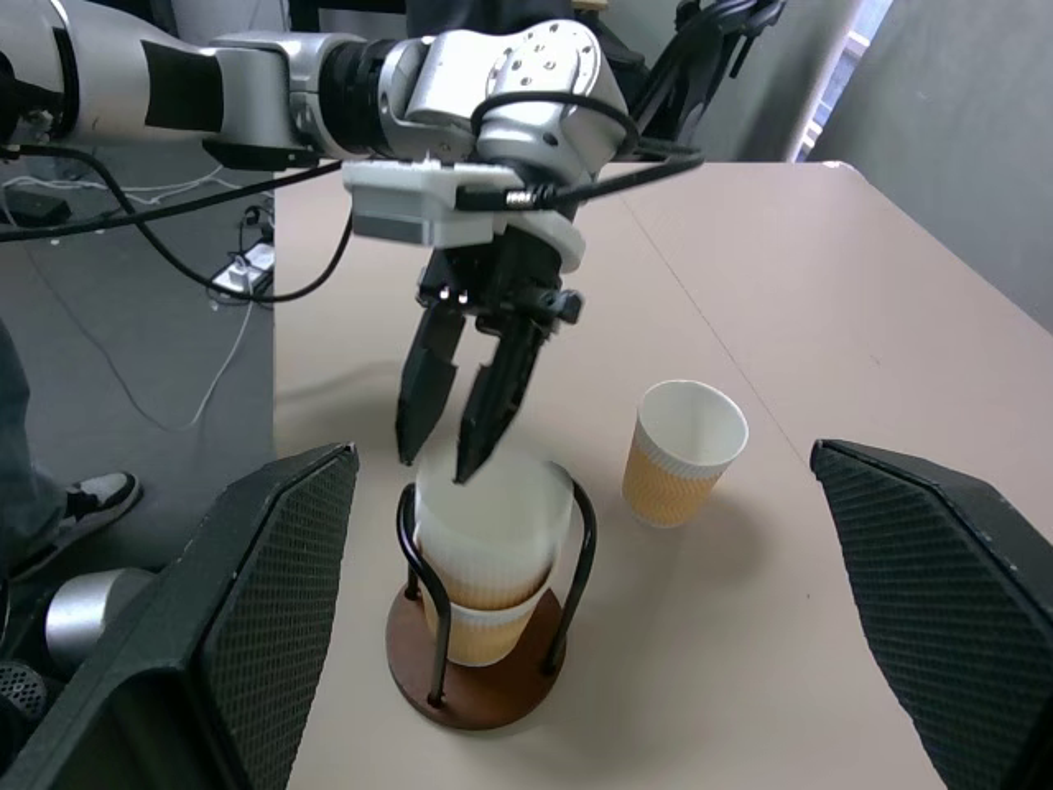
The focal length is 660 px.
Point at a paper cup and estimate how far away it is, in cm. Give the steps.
Location: (693, 428)
Edges: (630, 508), (717, 390)
Apparent span = sqrt((717 - 630)^2 + (508 - 390)^2) = 147 px
Real span ≈ 9.7 cm
Distance = focal length * real span / apparent span = 660 * 9.7 / 147 = 43.6 cm
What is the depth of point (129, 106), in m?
0.31
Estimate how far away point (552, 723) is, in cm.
35.0
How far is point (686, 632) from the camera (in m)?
0.40
